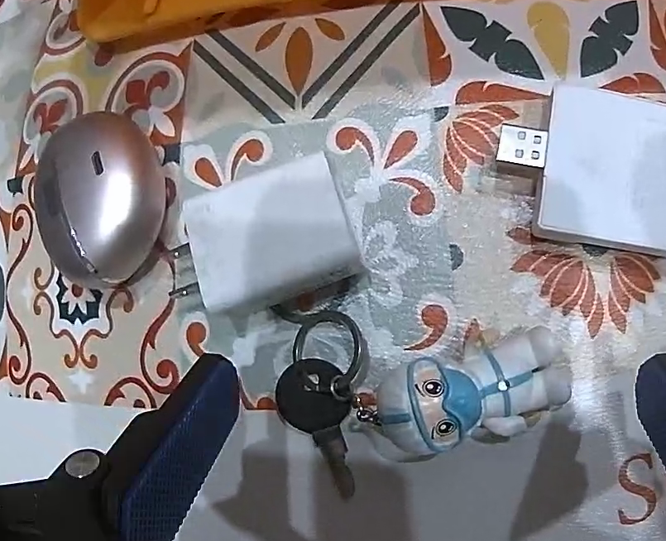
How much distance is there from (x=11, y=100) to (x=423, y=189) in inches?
8.17

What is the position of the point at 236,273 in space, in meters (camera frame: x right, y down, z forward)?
(-0.027, 0.001, 0.141)

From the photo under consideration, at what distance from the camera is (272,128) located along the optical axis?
0.563 ft

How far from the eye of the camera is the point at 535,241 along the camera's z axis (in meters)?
0.147

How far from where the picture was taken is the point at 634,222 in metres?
0.126

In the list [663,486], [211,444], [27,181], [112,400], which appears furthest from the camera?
[27,181]

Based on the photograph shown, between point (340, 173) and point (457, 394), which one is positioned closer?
point (457, 394)

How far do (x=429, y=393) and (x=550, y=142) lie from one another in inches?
3.10

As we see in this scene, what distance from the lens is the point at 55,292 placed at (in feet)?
0.601

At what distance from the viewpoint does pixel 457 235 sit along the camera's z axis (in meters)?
0.153

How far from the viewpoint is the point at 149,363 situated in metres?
0.170

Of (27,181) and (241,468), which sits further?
(27,181)

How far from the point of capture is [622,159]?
128 mm

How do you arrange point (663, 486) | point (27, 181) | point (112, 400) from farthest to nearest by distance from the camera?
1. point (27, 181)
2. point (112, 400)
3. point (663, 486)

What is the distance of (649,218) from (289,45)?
13.8 centimetres

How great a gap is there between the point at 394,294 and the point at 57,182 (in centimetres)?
11.9

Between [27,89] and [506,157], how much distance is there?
0.723 ft

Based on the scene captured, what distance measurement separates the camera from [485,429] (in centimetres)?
14.4

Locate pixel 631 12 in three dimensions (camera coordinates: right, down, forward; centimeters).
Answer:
(11.0, -9.8, 15.0)

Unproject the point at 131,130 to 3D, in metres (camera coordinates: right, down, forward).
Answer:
(-0.071, -0.045, 0.160)

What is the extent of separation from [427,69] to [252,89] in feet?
0.208

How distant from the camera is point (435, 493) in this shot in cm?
14.4

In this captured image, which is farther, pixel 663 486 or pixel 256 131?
pixel 256 131
